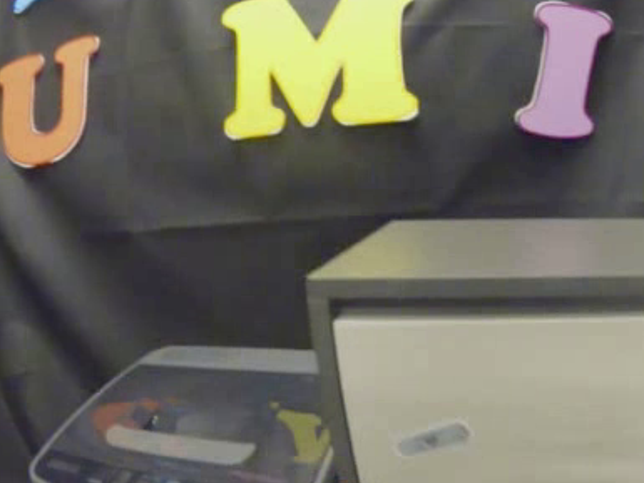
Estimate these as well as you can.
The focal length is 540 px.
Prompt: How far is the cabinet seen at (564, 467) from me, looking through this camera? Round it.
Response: 12 inches.

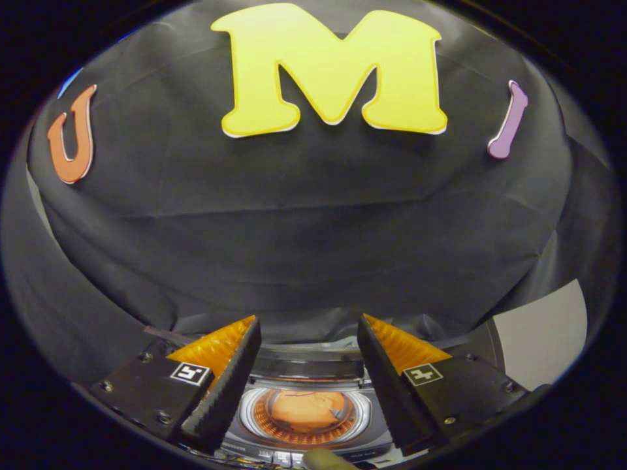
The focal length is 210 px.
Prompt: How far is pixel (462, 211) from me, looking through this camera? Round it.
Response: 17 inches.

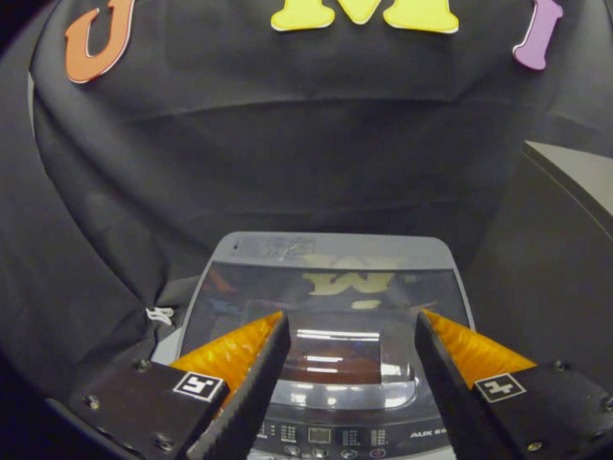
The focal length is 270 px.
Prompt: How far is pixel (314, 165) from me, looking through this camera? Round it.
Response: 23 inches.

